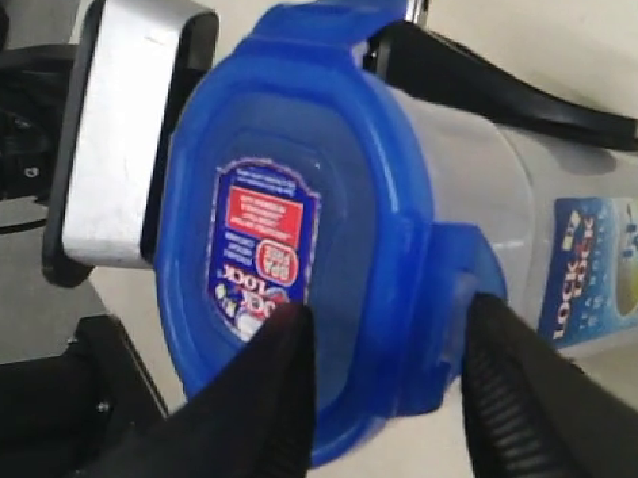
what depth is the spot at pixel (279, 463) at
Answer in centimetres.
6.8 cm

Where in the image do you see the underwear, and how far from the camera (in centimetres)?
Not visible

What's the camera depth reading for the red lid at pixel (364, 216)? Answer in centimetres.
No red lid in view

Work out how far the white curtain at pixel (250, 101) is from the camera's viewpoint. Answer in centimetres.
Not in the image

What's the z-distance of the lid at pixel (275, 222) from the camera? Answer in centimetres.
12.3 cm

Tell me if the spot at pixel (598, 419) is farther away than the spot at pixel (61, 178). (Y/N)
N

